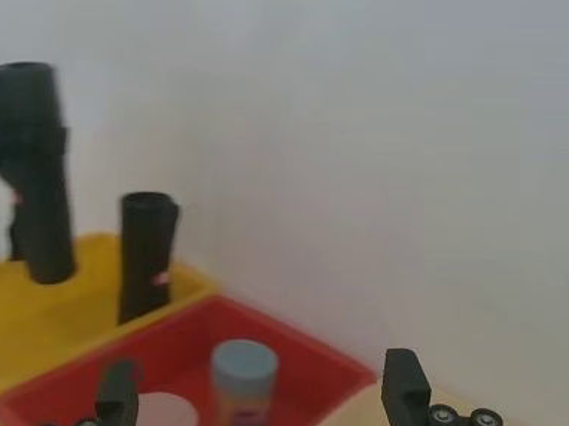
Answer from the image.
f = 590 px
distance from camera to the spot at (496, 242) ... 0.416 meters
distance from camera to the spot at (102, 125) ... 0.646 meters
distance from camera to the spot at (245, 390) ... 0.421 meters
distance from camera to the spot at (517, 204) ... 0.403 meters
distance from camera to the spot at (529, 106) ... 0.388 meters
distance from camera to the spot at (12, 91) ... 0.384 meters
